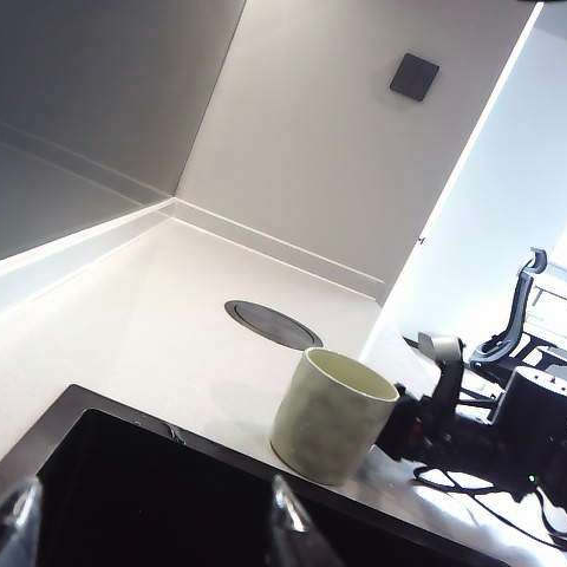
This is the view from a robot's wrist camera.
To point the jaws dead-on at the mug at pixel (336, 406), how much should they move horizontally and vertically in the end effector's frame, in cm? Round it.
11 centimetres to the right; 22 centimetres down
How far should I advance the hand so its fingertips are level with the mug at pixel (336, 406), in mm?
276 millimetres
